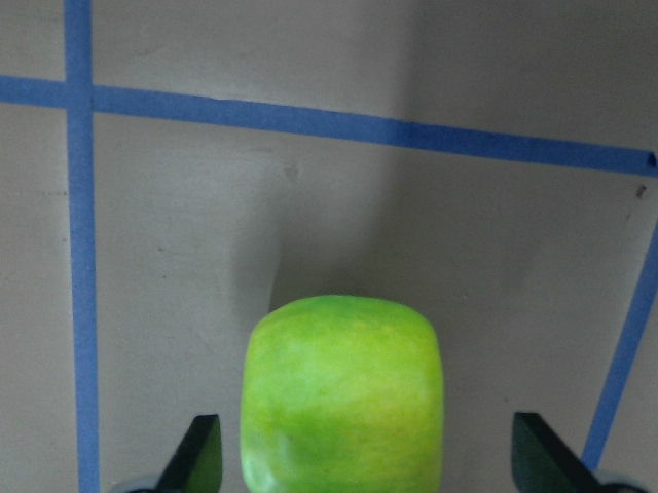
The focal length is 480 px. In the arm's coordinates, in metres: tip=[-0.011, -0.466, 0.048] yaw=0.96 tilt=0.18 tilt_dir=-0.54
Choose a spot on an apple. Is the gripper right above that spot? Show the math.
Apple: pixel (341, 413)
Spot straight below the gripper: (368, 418)
Offset right in the picture ≈ -0.009 m
Offset up in the picture ≈ 0.013 m
Picture right, in the arm's axes = (cos(yaw), sin(yaw)) = (cos(0.96), sin(0.96)) = (0.574, 0.819)
Picture up, in the arm's axes = (-sin(yaw), cos(yaw)) = (-0.819, 0.574)
Move = offset right × picture right + offset up × picture up = -0.009 × (0.574, 0.819) + 0.013 × (-0.819, 0.574) = (-0.016, 0.000) m
Goal = tip + move = (-0.011, -0.466) + (-0.016, 0.000) = (-0.027, -0.466) m
Length of the move = √((-0.016)² + 0.000²) = 0.016 m
Lined up (within 0.02 m)? 0.016 < 0.02, so yes
